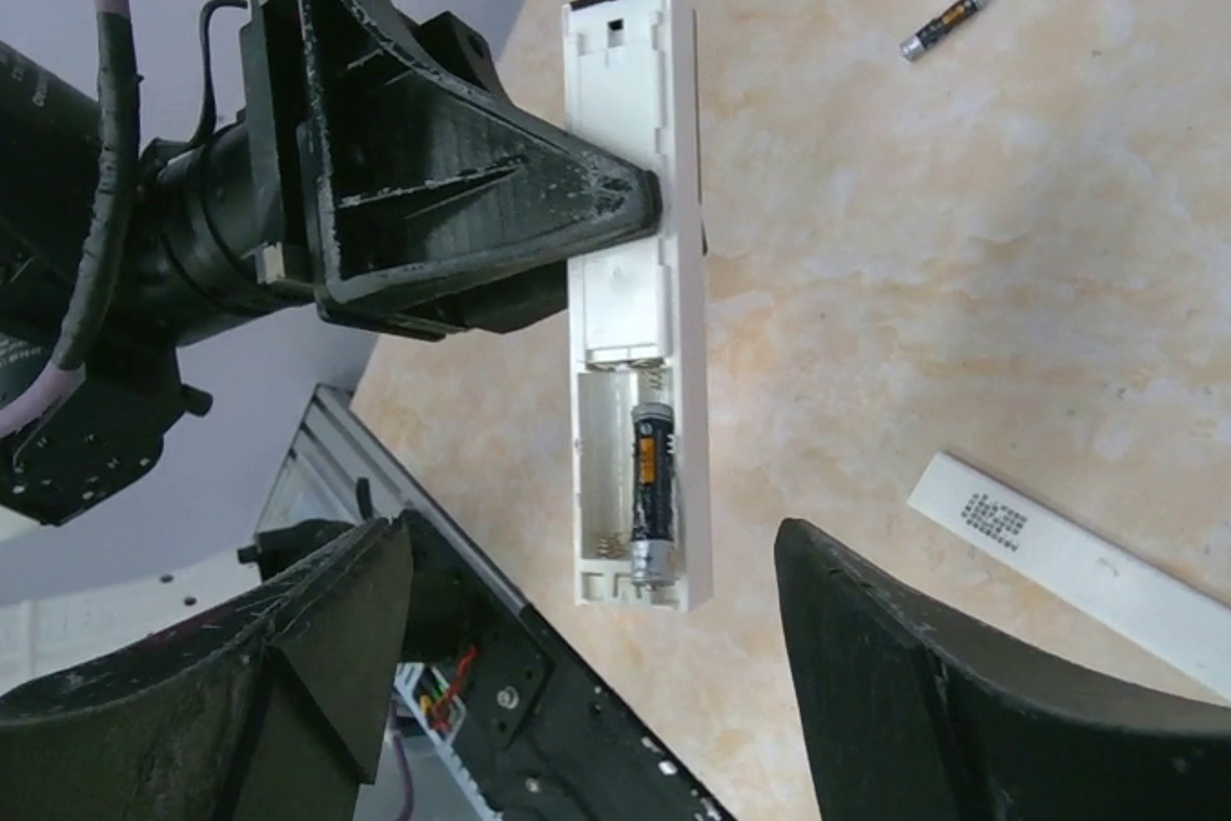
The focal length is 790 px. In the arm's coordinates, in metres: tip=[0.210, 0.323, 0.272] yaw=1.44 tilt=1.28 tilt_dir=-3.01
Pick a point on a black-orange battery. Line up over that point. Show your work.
Black-orange battery: pixel (927, 42)
Going straight down, the gripper lands at: (994, 614)
Gap right in the image ≈ 0.014 m, ignoring height (the point only appears left of the landing spot because of the viewpoint)
Gap up in the image ≈ 0.282 m
Image right, in the arm's axes = (cos(yaw), sin(yaw)) = (cos(1.44), sin(1.44)) = (0.130, 0.991)
Image up, in the arm's axes = (-sin(yaw), cos(yaw)) = (-0.991, 0.130)
Move = gap right · image right + gap up · image up = 0.014 · (0.130, 0.991) + 0.282 · (-0.991, 0.130) = (-0.278, 0.051) m
New position = tip + move = (0.210, 0.323) + (-0.278, 0.051) = (-0.068, 0.374) m
Distance to move = √((-0.278)² + 0.051²) = 0.283 m
Lined up already (within 0.02 m)? 0.283 ≥ 0.02, so no
